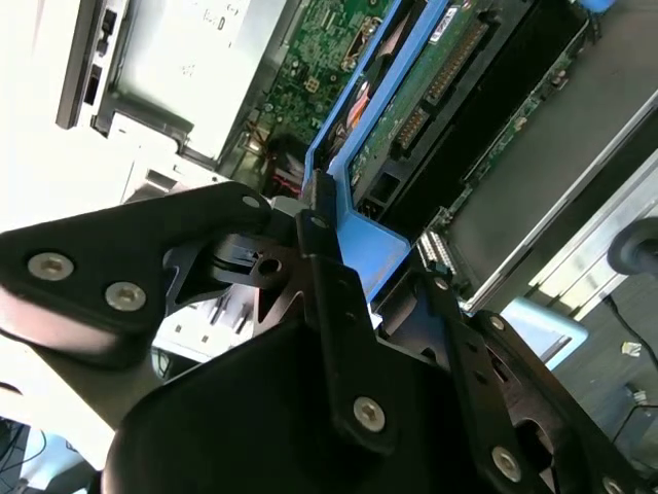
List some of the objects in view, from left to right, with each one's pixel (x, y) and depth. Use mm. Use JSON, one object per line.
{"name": "green circuit board", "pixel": [326, 46], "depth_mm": 380}
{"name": "green circuit board", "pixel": [454, 36], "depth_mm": 122}
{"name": "green circuit board", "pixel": [556, 77], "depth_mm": 387}
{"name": "black round knob", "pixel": [634, 250], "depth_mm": 501}

